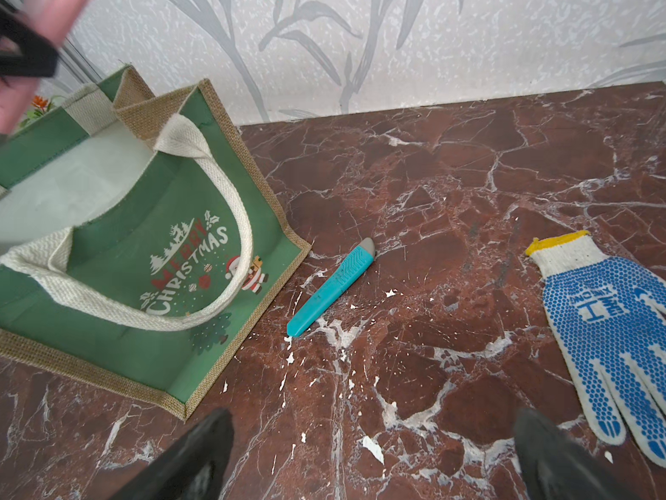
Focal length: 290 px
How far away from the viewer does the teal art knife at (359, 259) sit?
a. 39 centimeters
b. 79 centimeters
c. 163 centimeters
a.
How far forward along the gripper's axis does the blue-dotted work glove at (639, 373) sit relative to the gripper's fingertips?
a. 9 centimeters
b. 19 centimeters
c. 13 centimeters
c.
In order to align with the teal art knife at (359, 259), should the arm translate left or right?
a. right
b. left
b.
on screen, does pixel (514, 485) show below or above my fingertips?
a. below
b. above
a.
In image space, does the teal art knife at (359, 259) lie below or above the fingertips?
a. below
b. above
b.
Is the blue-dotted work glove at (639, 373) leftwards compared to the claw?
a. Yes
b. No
b.
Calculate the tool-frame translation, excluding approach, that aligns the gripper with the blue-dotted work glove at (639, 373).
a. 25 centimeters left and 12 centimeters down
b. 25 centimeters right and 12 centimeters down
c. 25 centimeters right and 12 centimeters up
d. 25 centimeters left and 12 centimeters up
b.
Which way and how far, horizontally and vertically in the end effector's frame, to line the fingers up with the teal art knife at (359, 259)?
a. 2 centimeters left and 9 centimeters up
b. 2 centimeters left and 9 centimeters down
b.
